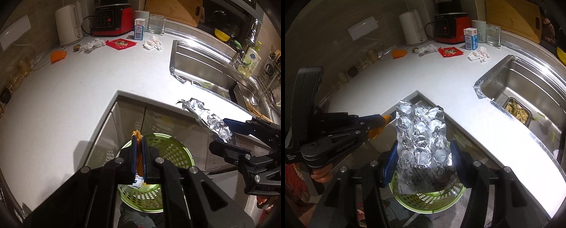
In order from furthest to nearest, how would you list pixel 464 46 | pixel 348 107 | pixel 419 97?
pixel 464 46 > pixel 348 107 > pixel 419 97

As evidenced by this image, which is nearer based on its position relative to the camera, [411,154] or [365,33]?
[411,154]

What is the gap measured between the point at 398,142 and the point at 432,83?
0.231 m

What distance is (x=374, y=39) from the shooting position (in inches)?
21.74

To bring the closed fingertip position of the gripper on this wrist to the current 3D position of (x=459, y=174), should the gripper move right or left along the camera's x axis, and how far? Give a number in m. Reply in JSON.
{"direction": "right", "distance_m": 0.028}

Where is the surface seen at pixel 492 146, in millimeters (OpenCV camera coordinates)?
(123, 58, 165)

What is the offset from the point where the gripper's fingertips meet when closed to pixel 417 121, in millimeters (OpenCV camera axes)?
(-11, -29, 5)

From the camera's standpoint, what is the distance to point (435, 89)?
288 mm

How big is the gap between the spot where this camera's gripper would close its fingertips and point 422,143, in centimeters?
1.2

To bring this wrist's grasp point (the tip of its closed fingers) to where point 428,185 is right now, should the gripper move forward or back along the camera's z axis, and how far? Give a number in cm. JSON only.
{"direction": "back", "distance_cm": 3.0}

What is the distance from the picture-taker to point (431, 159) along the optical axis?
0.111 metres

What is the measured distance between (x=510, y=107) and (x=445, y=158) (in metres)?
0.514

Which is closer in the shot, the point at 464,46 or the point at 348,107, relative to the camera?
the point at 348,107

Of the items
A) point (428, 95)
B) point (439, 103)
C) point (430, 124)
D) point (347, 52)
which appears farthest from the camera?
point (347, 52)

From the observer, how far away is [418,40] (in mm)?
575

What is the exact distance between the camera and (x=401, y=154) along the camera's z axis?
11.3 centimetres

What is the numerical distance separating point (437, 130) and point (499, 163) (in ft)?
0.459

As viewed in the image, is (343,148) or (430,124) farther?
(430,124)

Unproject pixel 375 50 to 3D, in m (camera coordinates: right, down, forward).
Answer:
(-0.335, -0.444, 0.581)

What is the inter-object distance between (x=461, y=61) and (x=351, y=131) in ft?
1.318

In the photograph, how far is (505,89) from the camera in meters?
0.459

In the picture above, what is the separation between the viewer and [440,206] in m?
0.239

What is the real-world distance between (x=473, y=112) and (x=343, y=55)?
0.806m

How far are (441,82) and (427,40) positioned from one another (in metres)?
0.527

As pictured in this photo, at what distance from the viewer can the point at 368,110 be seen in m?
0.309

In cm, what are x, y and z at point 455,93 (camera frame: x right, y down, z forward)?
(7.6, -5.6, 26.4)

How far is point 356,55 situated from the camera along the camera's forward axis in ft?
1.784
